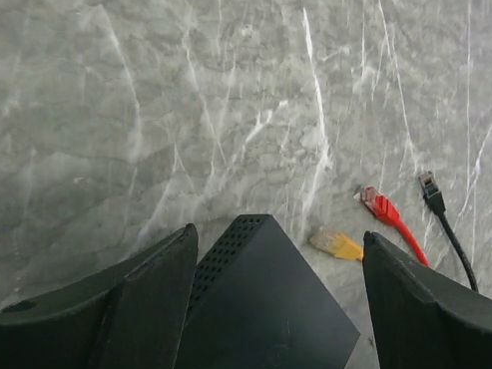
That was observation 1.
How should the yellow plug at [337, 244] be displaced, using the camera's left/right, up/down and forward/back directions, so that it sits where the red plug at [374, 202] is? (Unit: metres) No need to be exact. 0.03 m to the right; 0.02 m up; 0.04 m forward
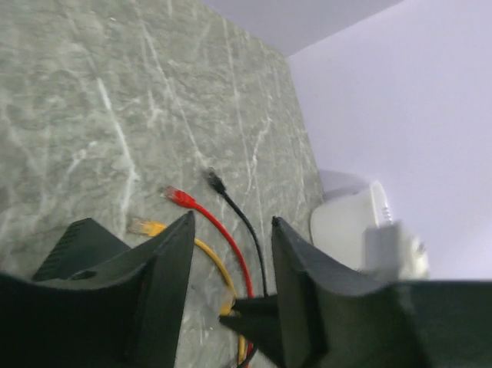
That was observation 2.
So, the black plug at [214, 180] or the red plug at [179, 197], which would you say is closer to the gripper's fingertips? The red plug
